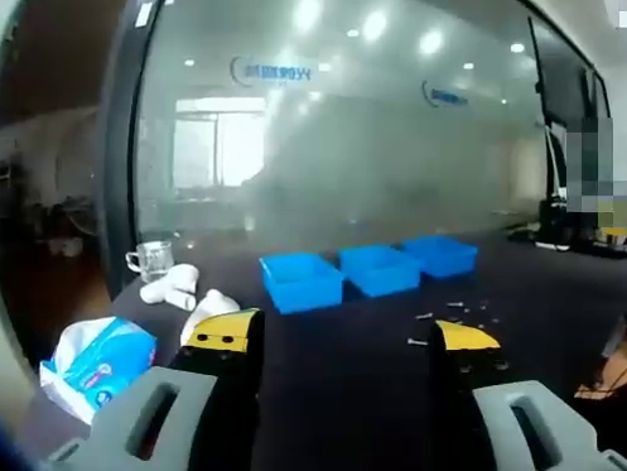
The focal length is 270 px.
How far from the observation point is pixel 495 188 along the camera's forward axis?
3.149 feet

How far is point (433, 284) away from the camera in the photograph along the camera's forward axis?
0.481 m

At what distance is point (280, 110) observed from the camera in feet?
2.241

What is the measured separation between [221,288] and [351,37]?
809 mm

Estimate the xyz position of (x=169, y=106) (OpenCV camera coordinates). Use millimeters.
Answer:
(-412, -334, 601)

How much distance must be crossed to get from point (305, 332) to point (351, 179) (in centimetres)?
53.3

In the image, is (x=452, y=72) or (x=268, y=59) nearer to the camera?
(x=268, y=59)

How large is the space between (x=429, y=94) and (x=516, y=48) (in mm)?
858

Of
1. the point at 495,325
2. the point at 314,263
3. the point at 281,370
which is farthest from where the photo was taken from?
the point at 314,263

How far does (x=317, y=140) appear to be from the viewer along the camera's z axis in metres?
0.728

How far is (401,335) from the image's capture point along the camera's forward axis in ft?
1.081

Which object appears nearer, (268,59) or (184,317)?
(184,317)

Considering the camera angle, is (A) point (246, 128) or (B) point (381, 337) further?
(A) point (246, 128)

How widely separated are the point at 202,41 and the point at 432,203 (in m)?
0.928

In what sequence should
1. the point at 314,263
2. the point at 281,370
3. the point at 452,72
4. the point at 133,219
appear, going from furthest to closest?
the point at 452,72 > the point at 133,219 > the point at 314,263 > the point at 281,370

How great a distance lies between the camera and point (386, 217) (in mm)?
835

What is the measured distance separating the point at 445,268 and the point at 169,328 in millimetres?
517

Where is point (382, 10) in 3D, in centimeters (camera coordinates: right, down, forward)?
(22.1, -79.0, 67.7)

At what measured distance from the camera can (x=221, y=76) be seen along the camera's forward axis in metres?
0.619

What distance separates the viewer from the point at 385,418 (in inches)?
7.65

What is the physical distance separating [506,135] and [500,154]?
0.114 metres

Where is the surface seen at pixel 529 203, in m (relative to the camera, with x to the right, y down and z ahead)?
(1.121, -0.133, 1.061)

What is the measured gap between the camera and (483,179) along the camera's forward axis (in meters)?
0.928
